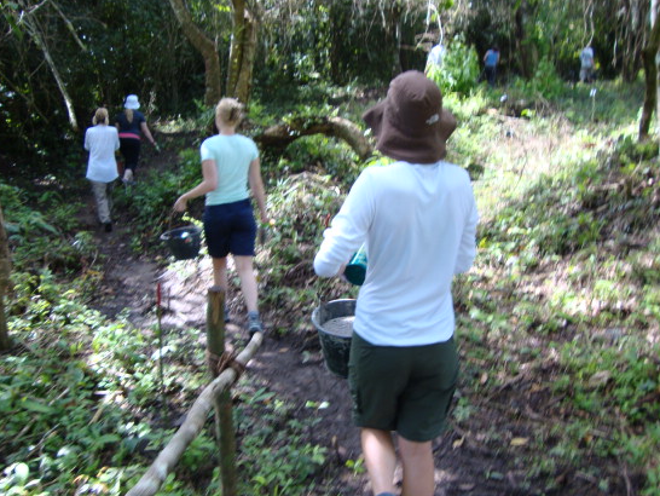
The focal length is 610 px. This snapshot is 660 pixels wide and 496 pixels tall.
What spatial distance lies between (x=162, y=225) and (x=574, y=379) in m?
6.40

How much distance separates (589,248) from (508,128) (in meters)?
4.88

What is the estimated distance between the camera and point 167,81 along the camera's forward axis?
16.7 m

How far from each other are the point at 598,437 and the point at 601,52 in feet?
67.0

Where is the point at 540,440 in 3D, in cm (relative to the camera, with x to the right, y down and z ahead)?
(129, 118, 371)

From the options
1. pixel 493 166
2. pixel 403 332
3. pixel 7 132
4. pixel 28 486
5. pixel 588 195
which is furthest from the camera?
pixel 7 132

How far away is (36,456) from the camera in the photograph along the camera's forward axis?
369 cm

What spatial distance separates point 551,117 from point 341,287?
6.64 m

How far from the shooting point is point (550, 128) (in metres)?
9.95

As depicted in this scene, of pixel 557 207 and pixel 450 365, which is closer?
pixel 450 365

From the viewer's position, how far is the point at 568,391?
4139 mm

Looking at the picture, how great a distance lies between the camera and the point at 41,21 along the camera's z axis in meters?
12.7

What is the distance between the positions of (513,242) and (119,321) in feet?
13.4

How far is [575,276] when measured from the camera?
18.3 ft

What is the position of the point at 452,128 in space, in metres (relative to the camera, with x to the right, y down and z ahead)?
(0.50, -0.49, 2.51)

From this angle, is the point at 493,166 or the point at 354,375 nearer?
the point at 354,375

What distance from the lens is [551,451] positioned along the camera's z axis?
11.8 ft

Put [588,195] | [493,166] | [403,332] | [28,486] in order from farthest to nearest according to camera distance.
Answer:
[493,166] → [588,195] → [28,486] → [403,332]

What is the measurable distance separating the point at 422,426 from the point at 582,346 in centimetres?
260

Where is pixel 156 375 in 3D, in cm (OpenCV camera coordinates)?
(-130, 96, 461)

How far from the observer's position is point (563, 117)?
1052 centimetres

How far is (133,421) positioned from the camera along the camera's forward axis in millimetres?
4153

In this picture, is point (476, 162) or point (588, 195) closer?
point (588, 195)
